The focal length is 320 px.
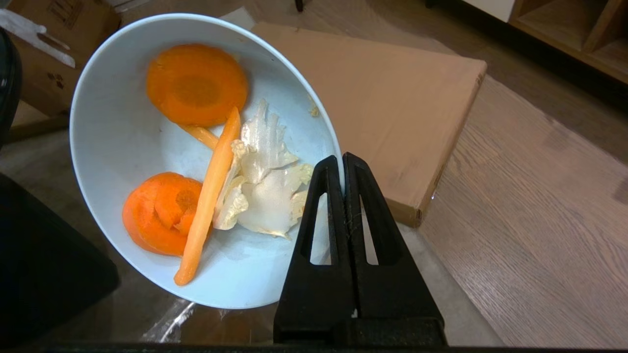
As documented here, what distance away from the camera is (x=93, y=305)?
2.097 ft

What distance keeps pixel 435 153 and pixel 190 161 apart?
0.548m

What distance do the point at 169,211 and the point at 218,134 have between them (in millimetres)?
47

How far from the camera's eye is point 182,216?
164 millimetres

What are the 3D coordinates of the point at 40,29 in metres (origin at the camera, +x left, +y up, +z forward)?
(0.876, 0.476, 1.003)

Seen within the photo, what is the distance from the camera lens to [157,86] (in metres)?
0.151

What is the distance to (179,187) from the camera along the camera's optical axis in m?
0.165

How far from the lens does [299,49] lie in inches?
36.63

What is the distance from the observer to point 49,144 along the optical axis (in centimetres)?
94.3

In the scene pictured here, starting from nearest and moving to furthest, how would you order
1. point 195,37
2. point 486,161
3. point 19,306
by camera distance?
point 195,37, point 19,306, point 486,161

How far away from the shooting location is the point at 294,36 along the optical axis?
0.979 metres

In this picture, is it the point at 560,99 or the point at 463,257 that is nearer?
the point at 463,257

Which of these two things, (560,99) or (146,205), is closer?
(146,205)

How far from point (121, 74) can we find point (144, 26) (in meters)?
0.032

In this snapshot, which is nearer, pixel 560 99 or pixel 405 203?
pixel 405 203

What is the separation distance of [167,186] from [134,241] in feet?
0.119

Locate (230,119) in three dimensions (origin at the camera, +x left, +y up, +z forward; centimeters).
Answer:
(4.4, 3.0, 16.2)

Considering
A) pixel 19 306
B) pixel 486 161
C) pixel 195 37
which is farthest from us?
pixel 486 161

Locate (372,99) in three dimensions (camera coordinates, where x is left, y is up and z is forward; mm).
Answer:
(-135, 189, 752)

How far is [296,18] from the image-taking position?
1226mm

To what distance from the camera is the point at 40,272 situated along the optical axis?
51.5cm

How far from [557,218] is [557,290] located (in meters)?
0.142

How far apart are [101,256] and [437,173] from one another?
660mm
